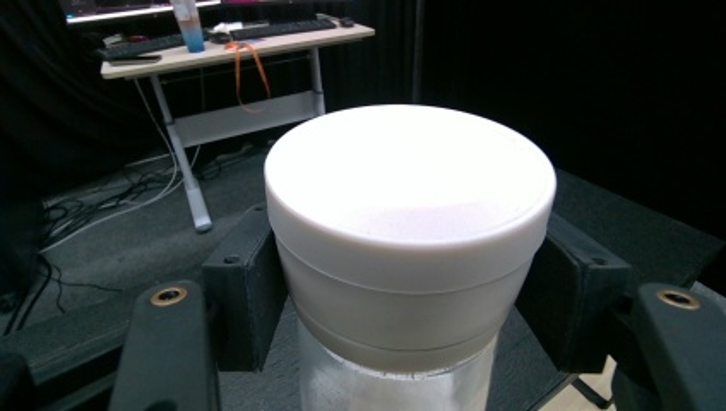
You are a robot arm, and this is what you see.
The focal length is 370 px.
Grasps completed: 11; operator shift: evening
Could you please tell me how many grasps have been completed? So far, 11 grasps have been completed.
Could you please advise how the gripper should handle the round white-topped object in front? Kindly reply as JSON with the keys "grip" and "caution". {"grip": "Hold it evenly from both sides with steady, moderate pressure", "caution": "Keep it upright and avoid squeezing too hard, as the clear part below may be fragile"}
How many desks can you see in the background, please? Just one desk.
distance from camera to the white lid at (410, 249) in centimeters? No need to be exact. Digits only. 6
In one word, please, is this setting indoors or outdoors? Indoors
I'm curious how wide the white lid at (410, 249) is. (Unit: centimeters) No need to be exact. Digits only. 5
